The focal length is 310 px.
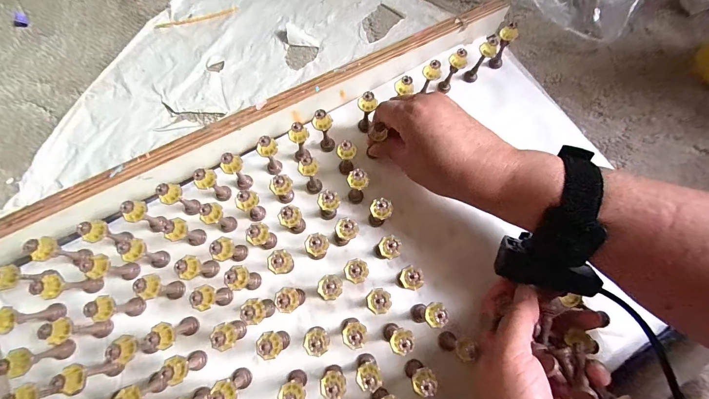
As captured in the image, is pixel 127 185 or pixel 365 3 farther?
pixel 365 3

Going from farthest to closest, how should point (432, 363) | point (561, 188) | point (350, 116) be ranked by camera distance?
1. point (350, 116)
2. point (432, 363)
3. point (561, 188)

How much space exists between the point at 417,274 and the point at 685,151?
14.43 inches

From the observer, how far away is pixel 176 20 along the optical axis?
15.01 inches

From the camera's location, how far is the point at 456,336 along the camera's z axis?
27.2 centimetres

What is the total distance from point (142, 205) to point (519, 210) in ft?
0.97

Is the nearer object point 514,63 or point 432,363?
point 432,363

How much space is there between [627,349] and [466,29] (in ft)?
1.13

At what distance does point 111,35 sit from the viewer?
373mm

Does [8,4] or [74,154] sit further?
[8,4]

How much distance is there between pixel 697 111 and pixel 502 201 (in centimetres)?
34.8

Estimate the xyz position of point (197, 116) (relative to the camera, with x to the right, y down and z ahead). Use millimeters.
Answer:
(-175, -93, 342)

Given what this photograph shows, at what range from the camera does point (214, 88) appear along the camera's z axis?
1.162ft

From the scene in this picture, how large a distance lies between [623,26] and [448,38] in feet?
0.77

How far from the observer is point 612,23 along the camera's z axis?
37.8 cm

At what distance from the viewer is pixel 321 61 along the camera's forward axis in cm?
36.9

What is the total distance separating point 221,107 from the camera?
346mm

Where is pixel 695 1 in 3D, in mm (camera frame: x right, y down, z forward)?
(449, -260, 403)

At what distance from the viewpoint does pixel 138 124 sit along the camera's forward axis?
0.34 metres

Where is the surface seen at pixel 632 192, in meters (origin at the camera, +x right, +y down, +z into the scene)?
(0.174, -0.004, 0.192)

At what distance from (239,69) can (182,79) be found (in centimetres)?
6.5

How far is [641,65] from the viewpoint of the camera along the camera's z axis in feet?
1.23

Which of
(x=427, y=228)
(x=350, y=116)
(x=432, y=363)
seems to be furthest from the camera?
(x=350, y=116)
